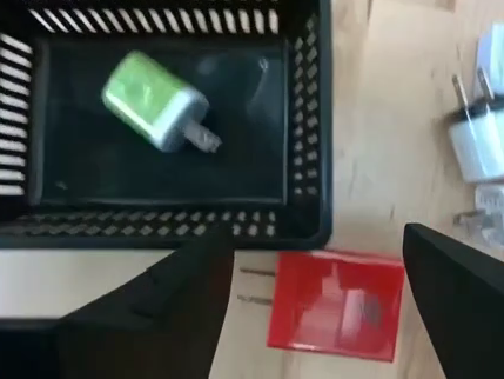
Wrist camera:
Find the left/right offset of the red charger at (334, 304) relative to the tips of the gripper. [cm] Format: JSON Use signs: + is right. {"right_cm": 0.9}
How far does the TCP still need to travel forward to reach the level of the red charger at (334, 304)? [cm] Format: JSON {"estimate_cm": 3.4}
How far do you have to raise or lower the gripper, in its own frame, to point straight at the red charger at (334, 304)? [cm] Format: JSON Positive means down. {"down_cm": 5.2}
